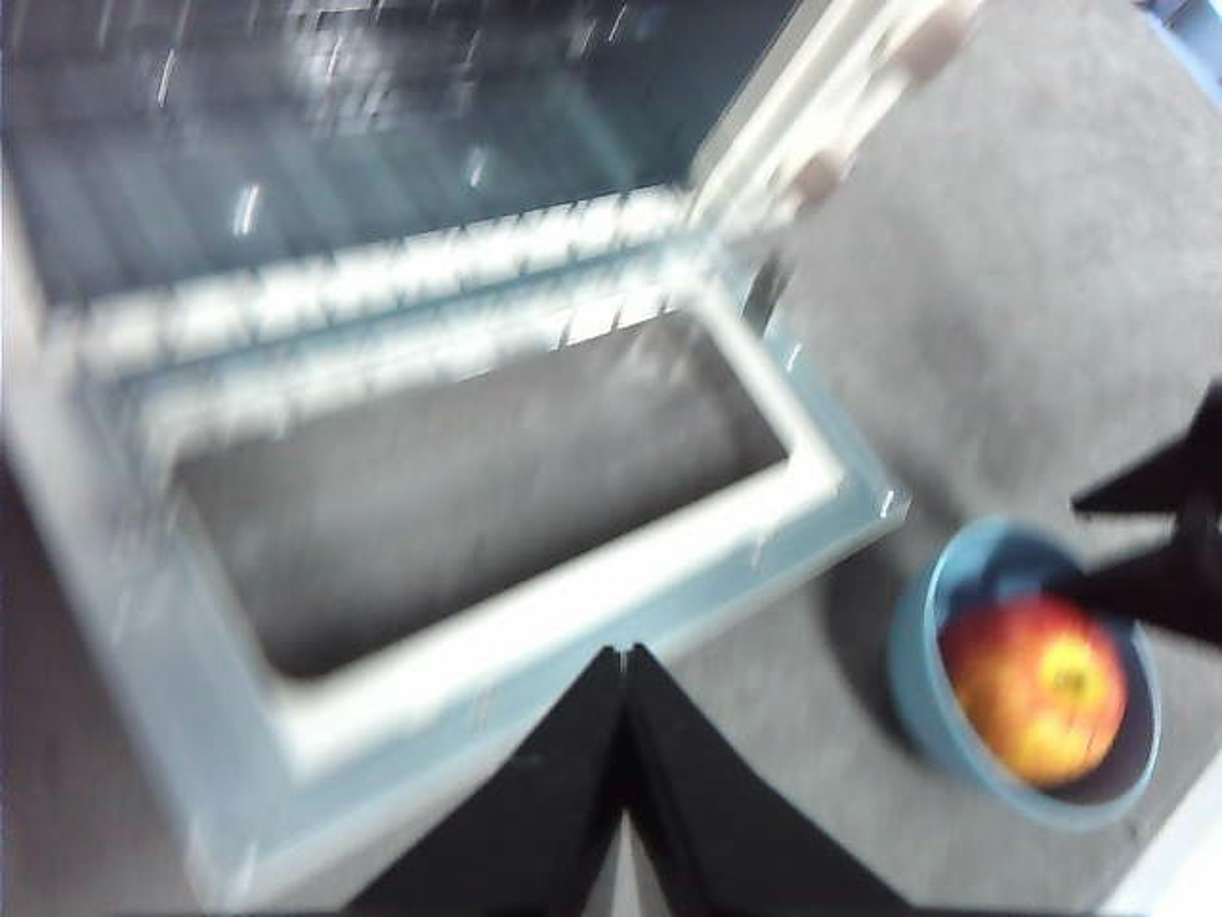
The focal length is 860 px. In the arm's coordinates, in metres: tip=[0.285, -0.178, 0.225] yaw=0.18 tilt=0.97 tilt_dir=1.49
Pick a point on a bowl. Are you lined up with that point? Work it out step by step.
Bowl: at (999, 558)
Where the gripper would land if lowered straight down: (413, 863)
Offset right in the picture ~ 0.242 m
Offset up in the picture ~ 0.131 m
Picture right, in the arm's axes = (cos(yaw), sin(yaw)) = (cos(0.18), sin(0.18)) = (0.984, 0.179)
Picture up, in the arm's axes = (-sin(yaw), cos(yaw)) = (-0.179, 0.984)
Move = offset right * picture right + offset up * picture up = 0.242 * (0.984, 0.179) + 0.131 * (-0.179, 0.984) = (0.215, 0.172) m
Target = tip + move = (0.285, -0.178) + (0.215, 0.172) = (0.500, -0.006) m
Length of the move = sqrt(0.215**2 + 0.172**2) = 0.275 m
Lined up (within 0.02 m)? 0.275 >= 0.02, so no
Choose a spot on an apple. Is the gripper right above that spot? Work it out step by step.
Apple: at (1033, 663)
Where the gripper would land if lowered straight down: (413, 863)
Offset right in the picture ~ 0.230 m
Offset up in the picture ~ 0.076 m
Picture right, in the arm's axes = (cos(yaw), sin(yaw)) = (cos(0.18), sin(0.18)) = (0.984, 0.179)
Picture up, in the arm's axes = (-sin(yaw), cos(yaw)) = (-0.179, 0.984)
Move = offset right * picture right + offset up * picture up = 0.230 * (0.984, 0.179) + 0.076 * (-0.179, 0.984) = (0.213, 0.116) m
Target = tip + move = (0.285, -0.178) + (0.213, 0.116) = (0.498, -0.062) m
Length of the move = sqrt(0.213**2 + 0.116**2) = 0.243 m
Lined up (within 0.02 m)? 0.243 >= 0.02, so no
